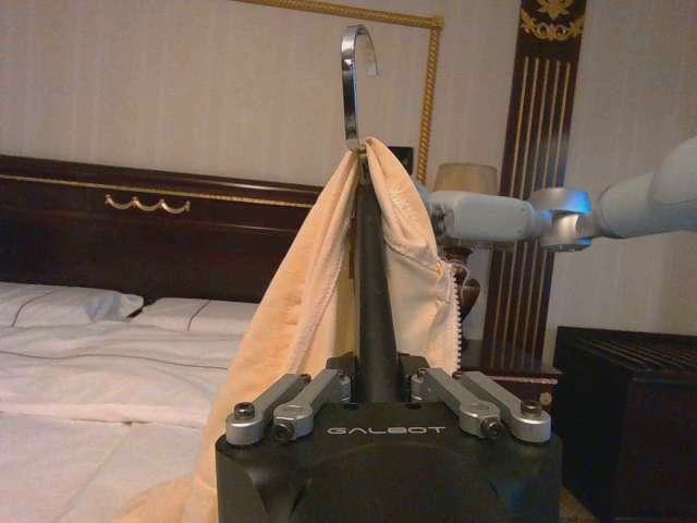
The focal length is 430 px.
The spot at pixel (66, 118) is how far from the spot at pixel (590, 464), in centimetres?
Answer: Somewhere around 259.8 cm.
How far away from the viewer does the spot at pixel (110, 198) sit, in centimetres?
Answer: That's 179.6 cm.
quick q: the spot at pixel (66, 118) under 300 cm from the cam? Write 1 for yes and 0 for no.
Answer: 1
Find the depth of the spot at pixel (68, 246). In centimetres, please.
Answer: About 179.7 cm from the camera.
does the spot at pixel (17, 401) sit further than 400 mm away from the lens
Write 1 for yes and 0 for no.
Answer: 1
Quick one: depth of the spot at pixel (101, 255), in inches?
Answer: The camera is 71.4 in from the spot at pixel (101, 255).
